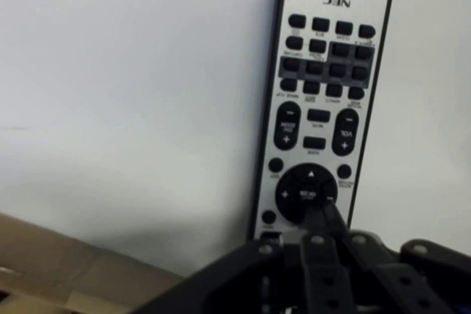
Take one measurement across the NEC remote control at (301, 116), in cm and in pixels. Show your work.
True span ≈ 5.0 cm
Edges: (263, 112), (368, 125)
Span in pixels = √((368 − 263)² + (125 − 112)²) = 106 px
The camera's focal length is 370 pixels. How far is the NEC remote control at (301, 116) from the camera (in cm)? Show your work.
Distance from the camera = focal length × true span ÷ span in pixels = 370 × 5.0 ÷ 106 = 17.5 cm
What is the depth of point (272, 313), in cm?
12.3
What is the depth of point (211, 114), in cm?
17.6
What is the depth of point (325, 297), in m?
0.091
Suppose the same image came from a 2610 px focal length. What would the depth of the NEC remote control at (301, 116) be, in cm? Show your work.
Distance from the camera = focal length × true span ÷ span in pixels = 2610 × 5.0 ÷ 106 = 123.1 cm
